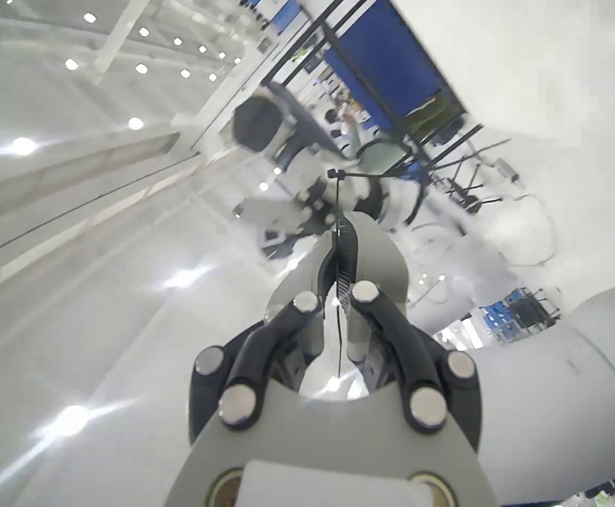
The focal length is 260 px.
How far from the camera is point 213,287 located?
448.4cm

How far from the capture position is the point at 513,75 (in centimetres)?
32.1

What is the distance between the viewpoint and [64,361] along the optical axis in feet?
10.209

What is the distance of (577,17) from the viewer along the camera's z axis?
0.568 ft

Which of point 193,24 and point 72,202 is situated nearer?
point 72,202

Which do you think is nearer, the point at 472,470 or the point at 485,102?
the point at 472,470

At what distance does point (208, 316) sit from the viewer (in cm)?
422.6

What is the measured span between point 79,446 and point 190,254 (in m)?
2.773

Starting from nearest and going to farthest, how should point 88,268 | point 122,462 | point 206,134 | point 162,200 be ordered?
point 122,462, point 88,268, point 162,200, point 206,134

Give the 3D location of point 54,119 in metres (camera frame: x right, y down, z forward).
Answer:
(-3.687, -1.924, 3.546)

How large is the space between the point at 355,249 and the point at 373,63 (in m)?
1.737

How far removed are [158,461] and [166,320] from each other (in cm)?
168.3

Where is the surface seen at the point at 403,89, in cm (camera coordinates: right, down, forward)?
(58.6, -98.9, 142.3)

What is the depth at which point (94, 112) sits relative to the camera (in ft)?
13.519

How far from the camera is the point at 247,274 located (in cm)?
488.8

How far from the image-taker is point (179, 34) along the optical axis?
520.3 cm

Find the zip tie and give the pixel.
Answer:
[336,194]

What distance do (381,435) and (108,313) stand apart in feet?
14.786
